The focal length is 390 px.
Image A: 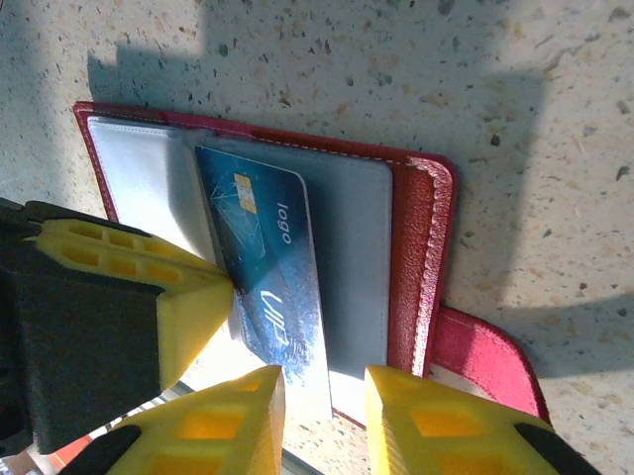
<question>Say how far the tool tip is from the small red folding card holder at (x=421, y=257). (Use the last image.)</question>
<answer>Looks like 3.8 cm.</answer>
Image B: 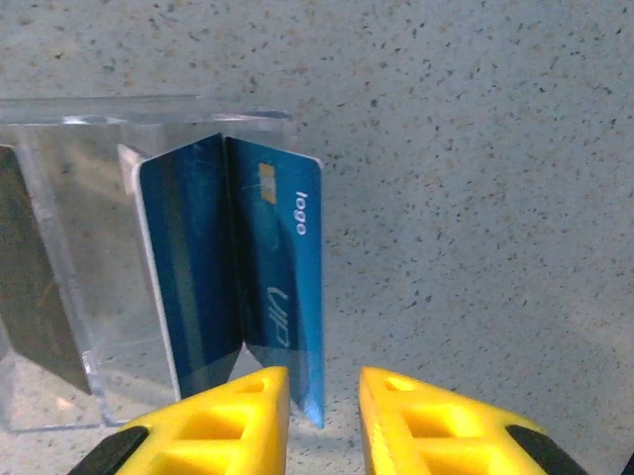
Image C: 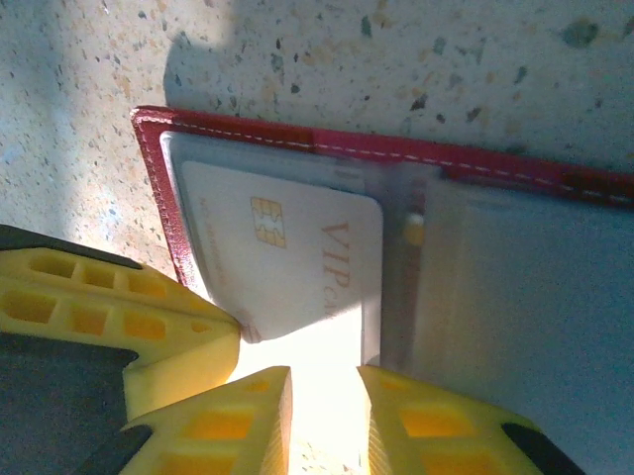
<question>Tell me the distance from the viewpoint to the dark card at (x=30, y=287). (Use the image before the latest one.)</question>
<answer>I'd estimate 12.5 cm.</answer>
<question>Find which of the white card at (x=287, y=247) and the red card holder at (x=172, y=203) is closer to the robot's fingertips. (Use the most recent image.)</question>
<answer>Should be the white card.</answer>
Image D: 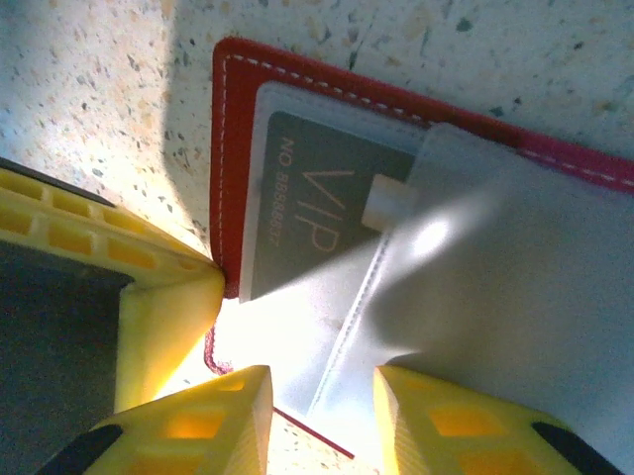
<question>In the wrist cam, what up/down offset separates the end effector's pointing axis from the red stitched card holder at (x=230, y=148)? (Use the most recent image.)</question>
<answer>Target offset 5.3 cm up.</answer>
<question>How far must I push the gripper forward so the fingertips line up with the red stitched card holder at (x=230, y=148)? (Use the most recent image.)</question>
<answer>Approx. 1.6 cm.</answer>
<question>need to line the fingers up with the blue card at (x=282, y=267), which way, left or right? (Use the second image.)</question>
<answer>The blue card at (x=282, y=267)? left.</answer>
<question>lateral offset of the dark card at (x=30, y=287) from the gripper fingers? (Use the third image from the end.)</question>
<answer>Approximately 9.5 cm to the left.</answer>
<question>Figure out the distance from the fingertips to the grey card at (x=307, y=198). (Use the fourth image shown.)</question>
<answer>Around 4.6 cm, I'd say.</answer>
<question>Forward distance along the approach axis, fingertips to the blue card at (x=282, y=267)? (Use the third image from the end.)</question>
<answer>3.1 cm along the approach axis.</answer>
